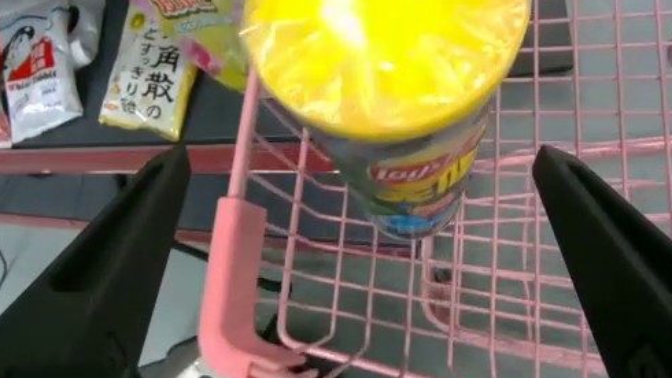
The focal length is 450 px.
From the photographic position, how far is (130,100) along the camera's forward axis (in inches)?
20.77

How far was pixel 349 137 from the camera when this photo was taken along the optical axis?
107mm

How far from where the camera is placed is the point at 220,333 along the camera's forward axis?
0.636ft

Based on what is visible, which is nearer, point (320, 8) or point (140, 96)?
point (320, 8)

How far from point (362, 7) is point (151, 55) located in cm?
50.1

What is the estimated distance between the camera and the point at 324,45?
100 mm

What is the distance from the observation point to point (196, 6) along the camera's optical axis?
0.39 meters

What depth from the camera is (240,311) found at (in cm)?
20.5

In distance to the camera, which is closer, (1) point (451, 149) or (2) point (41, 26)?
(1) point (451, 149)

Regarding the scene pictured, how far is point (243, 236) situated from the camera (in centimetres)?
21.0

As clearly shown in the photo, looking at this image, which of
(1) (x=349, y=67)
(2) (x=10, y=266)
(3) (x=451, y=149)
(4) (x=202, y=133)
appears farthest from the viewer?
(2) (x=10, y=266)

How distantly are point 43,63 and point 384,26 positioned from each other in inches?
25.17

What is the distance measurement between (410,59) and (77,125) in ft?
2.00

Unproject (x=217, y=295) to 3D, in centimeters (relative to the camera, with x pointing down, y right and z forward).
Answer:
(4.6, -5.2, 19.7)

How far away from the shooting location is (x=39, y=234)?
121.0cm

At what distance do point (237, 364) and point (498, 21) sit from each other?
165 mm

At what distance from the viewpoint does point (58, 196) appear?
1141 mm

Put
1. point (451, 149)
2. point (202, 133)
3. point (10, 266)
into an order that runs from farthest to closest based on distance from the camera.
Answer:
point (10, 266) → point (202, 133) → point (451, 149)

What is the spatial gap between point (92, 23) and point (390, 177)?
0.62 m

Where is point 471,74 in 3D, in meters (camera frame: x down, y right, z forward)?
(-0.024, 0.028, 0.095)

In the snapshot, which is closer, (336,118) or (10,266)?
(336,118)

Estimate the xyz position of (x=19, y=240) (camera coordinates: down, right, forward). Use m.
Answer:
(0.143, -0.880, 1.236)

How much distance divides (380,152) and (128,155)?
1.709 ft
